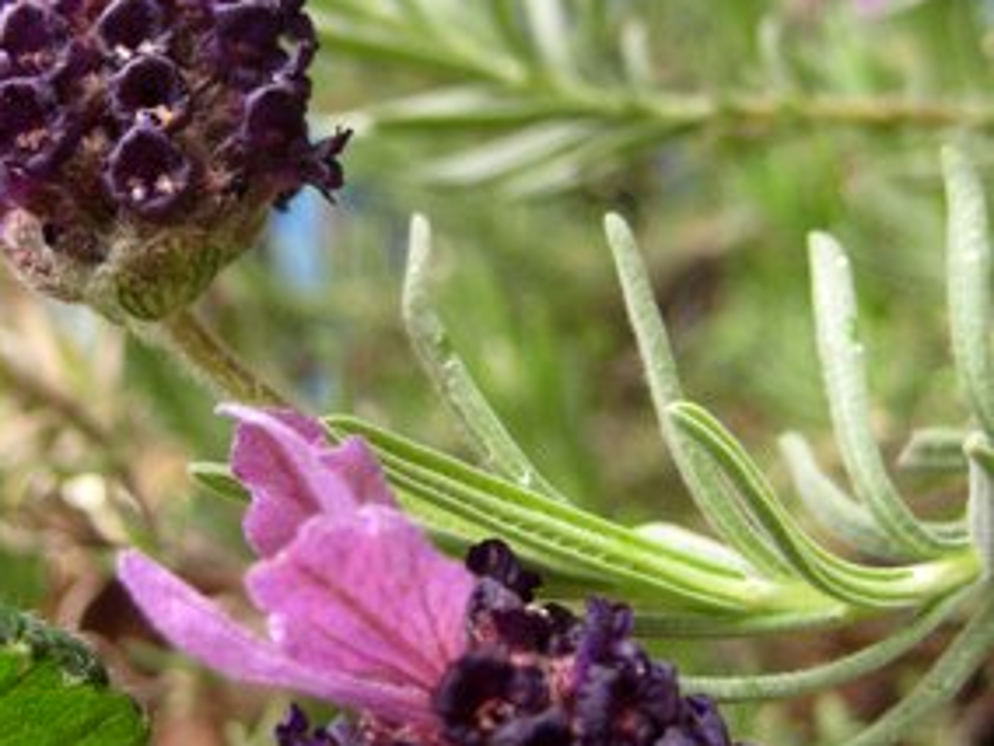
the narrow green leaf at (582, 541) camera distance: 14.6 centimeters
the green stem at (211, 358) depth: 15.4 centimeters
